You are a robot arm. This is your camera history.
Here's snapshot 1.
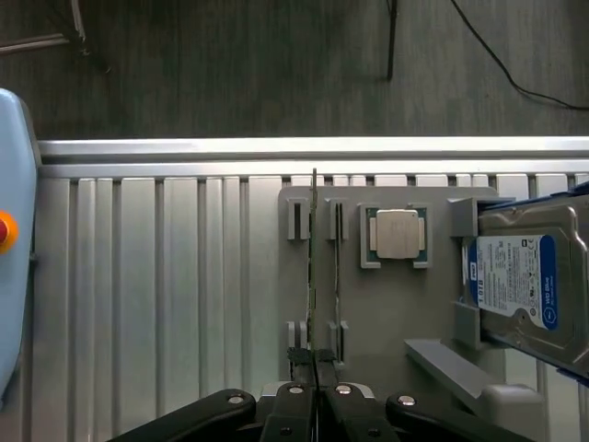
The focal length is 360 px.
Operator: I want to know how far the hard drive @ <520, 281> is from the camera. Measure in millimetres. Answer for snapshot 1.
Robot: 250 mm
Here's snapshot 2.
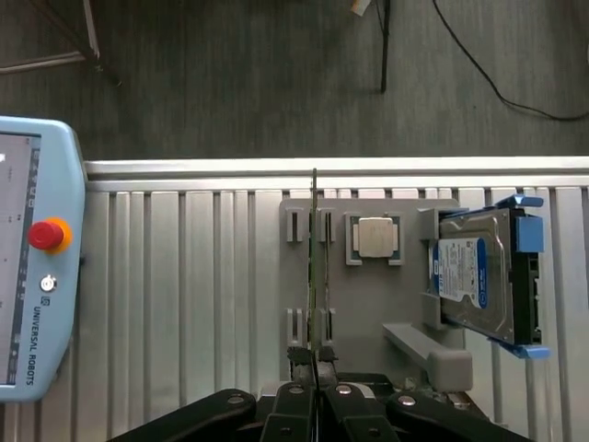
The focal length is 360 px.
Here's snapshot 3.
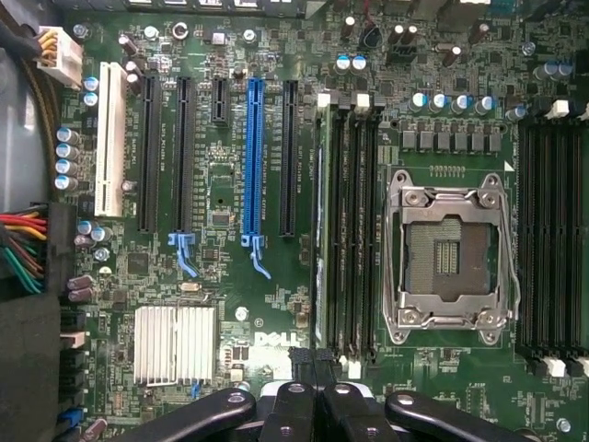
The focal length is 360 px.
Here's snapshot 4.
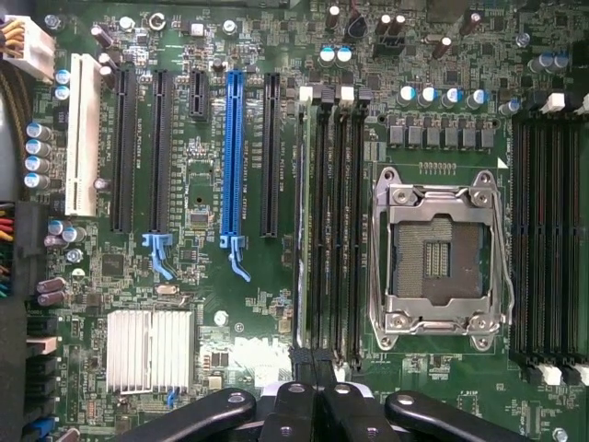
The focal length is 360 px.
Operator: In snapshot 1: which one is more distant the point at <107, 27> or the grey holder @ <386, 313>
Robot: the point at <107, 27>
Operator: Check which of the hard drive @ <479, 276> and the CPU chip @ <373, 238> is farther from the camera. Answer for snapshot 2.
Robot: the CPU chip
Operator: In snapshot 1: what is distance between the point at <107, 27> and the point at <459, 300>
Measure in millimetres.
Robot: 1369 mm
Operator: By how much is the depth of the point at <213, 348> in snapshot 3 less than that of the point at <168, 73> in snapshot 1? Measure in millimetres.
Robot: 980 mm
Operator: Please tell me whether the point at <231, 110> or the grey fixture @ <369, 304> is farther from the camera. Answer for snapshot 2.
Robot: the point at <231, 110>
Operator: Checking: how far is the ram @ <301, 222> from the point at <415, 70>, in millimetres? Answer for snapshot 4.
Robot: 110 mm
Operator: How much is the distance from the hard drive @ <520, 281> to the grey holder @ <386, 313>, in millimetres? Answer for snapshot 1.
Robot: 116 mm
